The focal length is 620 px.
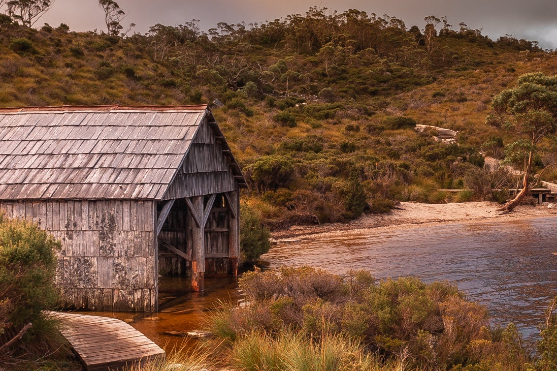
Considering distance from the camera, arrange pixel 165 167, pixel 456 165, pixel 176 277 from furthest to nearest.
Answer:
1. pixel 456 165
2. pixel 176 277
3. pixel 165 167

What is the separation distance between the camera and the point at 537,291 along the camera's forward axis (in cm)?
1476

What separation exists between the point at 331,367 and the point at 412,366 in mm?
1655

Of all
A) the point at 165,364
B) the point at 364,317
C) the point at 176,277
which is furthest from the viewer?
the point at 176,277

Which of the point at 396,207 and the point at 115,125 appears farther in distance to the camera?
the point at 396,207

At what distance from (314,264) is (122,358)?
411 inches

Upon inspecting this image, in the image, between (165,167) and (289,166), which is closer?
(165,167)

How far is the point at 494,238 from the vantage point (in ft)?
76.8

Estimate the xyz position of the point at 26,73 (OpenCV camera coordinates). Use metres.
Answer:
(-16.94, -7.85, 46.75)

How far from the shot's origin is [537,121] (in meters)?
32.3

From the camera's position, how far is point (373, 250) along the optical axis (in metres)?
21.7

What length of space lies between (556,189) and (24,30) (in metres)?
48.3

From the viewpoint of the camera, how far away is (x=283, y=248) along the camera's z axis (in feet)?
76.8

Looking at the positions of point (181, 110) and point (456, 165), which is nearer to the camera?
point (181, 110)

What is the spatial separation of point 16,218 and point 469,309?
376 inches

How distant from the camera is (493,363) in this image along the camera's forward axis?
8764mm

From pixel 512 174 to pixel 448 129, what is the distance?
48.5 feet

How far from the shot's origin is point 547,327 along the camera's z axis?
30.1 feet

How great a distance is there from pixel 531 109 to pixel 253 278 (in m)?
25.2

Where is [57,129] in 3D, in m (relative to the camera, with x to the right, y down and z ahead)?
(-5.49, -1.47, 17.18)

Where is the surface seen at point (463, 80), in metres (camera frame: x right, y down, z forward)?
(23.10, -13.10, 73.99)

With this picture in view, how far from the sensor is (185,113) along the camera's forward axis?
16.6m

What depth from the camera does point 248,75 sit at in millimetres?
68017
